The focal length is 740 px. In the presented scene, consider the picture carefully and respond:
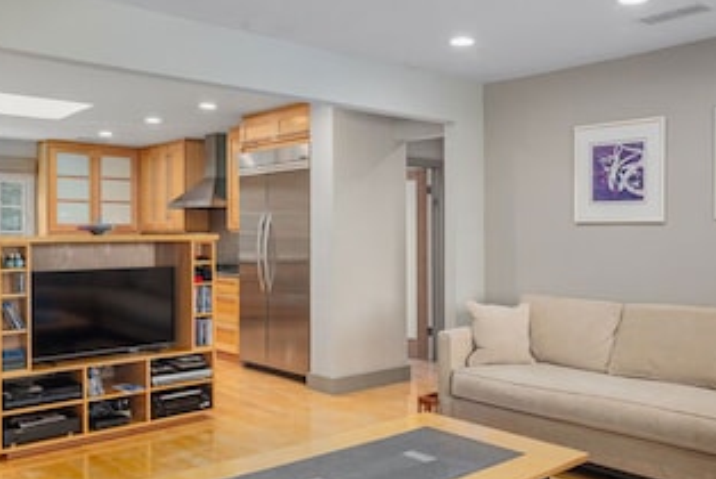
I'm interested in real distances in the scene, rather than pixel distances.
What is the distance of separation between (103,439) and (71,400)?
323 mm

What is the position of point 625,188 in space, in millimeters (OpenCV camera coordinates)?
(1766, -335, 4788)

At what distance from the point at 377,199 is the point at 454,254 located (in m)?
0.97

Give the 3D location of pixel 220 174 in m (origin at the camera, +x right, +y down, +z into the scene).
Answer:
(-1.46, -0.67, 8.38)

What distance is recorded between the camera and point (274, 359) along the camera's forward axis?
6747 mm

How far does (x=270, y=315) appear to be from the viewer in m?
6.81

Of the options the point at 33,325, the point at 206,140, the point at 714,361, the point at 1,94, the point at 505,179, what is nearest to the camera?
the point at 714,361

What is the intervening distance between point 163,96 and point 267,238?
143 cm

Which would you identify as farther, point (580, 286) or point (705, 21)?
point (580, 286)

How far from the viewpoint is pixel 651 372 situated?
4110 mm

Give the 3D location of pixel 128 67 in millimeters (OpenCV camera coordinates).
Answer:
(-1169, -876, 4145)

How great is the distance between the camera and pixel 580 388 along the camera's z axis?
12.7 feet

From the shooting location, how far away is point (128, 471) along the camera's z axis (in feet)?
13.5

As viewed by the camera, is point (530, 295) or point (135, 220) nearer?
point (530, 295)

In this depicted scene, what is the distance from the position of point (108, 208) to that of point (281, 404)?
5.00m

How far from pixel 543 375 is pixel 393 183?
2607 mm

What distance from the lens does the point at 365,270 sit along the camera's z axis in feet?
20.3

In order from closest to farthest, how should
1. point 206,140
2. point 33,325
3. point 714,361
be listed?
point 714,361 → point 33,325 → point 206,140

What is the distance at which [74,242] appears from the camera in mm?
4777

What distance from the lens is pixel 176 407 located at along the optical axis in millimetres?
5044

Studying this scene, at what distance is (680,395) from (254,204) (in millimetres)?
4440

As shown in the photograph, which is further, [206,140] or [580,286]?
[206,140]

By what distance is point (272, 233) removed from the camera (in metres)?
6.74
